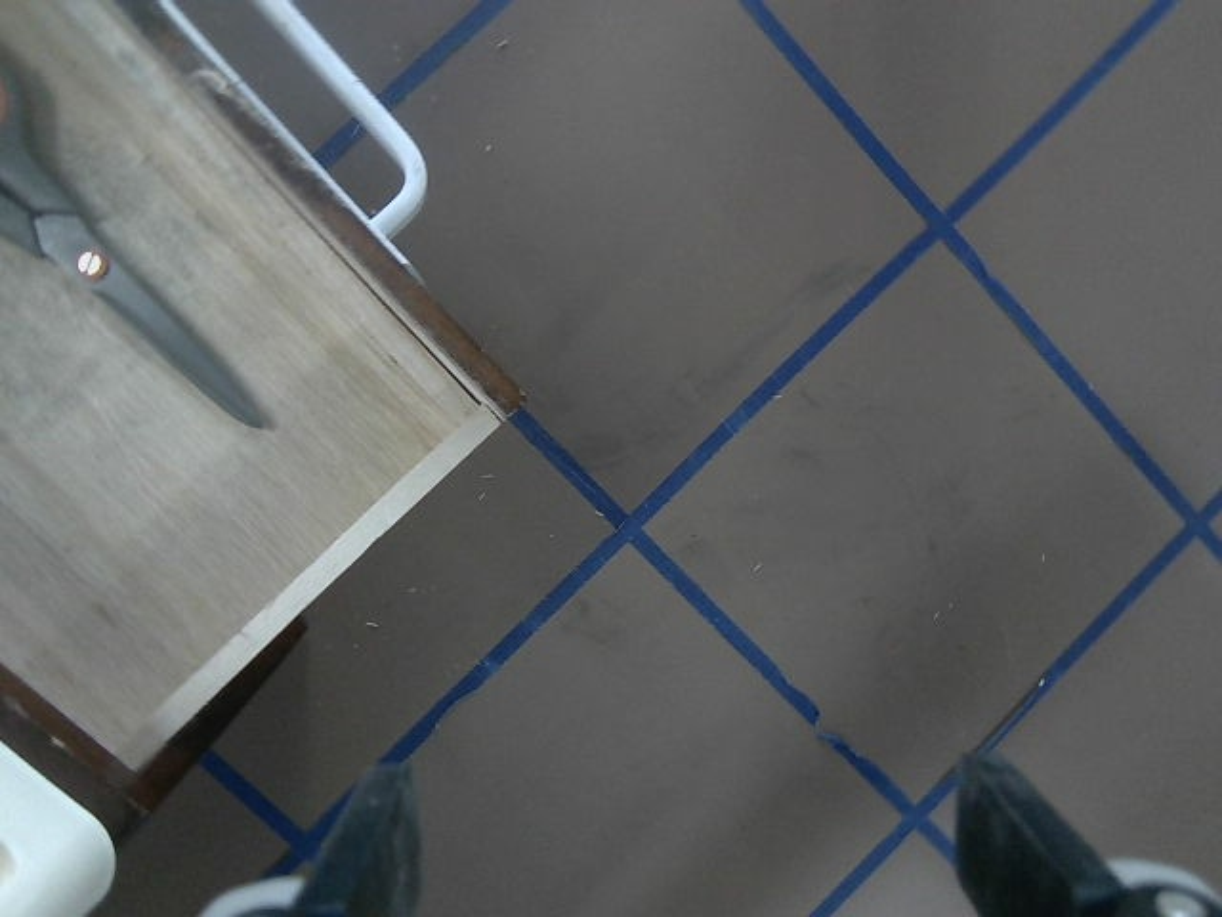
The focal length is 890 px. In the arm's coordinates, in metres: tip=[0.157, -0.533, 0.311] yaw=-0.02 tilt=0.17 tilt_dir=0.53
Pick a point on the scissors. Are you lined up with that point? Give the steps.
Scissors: at (41, 218)
Spot straight below the gripper: (559, 561)
Error right in the picture: about -0.190 m
Error up in the picture: about 0.146 m
Picture right, in the arm's axes = (cos(yaw), sin(yaw)) = (cos(-0.02), sin(-0.02)) = (1.000, -0.020)
Picture up, in the arm's axes = (-sin(yaw), cos(yaw)) = (0.020, 1.000)
Move = error right * picture right + error up * picture up = -0.190 * (1.000, -0.020) + 0.146 * (0.020, 1.000) = (-0.187, 0.150) m
New position = tip + move = (0.157, -0.533) + (-0.187, 0.150) = (-0.030, -0.383) m
Distance to move = sqrt((-0.187)^2 + 0.150^2) = 0.240 m
Lined up (within 0.02 m)? 0.240 >= 0.02, so no
